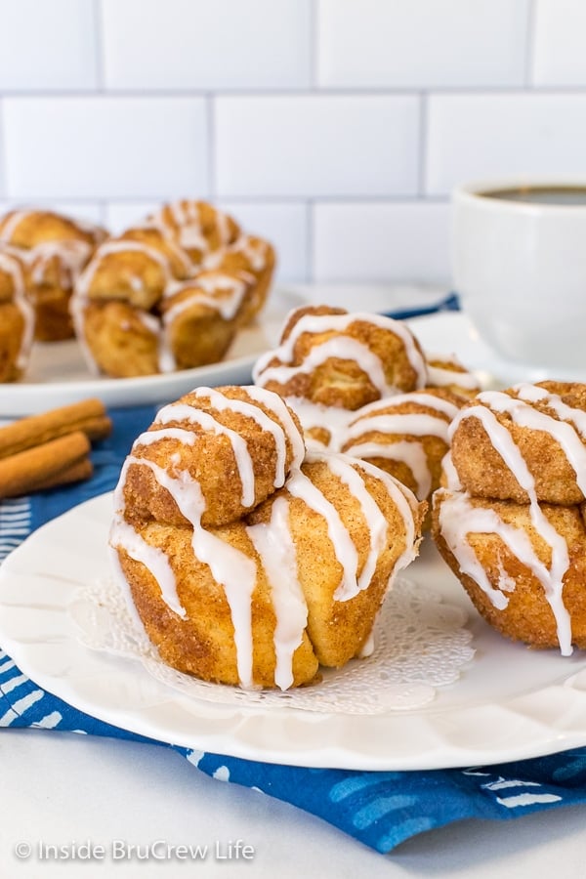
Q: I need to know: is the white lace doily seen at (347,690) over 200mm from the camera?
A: yes
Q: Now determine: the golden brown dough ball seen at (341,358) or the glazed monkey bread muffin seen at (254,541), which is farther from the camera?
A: the golden brown dough ball
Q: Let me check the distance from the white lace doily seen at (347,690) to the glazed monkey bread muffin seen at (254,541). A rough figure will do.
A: ~4cm
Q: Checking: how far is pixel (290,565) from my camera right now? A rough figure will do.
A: ~46cm
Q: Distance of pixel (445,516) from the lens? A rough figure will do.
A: ~49cm
